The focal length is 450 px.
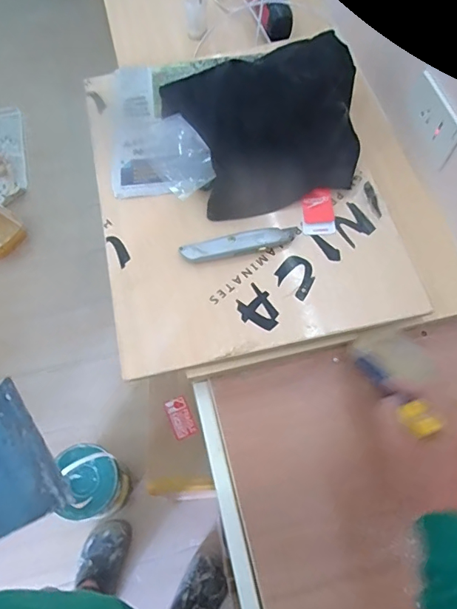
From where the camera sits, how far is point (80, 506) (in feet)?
3.50

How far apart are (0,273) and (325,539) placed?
143.2 centimetres

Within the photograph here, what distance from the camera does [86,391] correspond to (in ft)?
4.42

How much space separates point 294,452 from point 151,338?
8.84 inches

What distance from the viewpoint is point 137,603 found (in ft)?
3.73

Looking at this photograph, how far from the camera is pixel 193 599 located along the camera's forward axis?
1.08 meters

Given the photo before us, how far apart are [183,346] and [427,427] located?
0.29m

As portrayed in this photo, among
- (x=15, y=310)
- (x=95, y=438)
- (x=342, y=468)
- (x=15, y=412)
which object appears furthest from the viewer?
(x=15, y=310)

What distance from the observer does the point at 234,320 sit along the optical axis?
1.886 ft

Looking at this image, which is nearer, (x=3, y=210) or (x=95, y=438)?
(x=95, y=438)

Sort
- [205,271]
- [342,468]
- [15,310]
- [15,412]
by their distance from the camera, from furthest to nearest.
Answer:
[15,310], [205,271], [342,468], [15,412]

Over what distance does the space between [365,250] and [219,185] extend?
22.1cm

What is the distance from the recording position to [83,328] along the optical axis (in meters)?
1.43

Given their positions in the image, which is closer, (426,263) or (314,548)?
(314,548)

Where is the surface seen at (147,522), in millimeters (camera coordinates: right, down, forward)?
(-218, 589, 1211)

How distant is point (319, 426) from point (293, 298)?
0.538 feet

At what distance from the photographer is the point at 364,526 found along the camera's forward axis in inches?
19.87

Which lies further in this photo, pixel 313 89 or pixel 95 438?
pixel 95 438

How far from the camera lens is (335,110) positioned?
2.120 feet

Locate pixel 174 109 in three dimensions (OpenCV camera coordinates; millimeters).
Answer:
(-81, -290, 669)

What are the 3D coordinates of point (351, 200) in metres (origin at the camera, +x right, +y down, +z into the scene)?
(0.176, -0.149, 0.643)

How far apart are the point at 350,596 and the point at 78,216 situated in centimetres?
144.8

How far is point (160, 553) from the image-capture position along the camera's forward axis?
1177mm
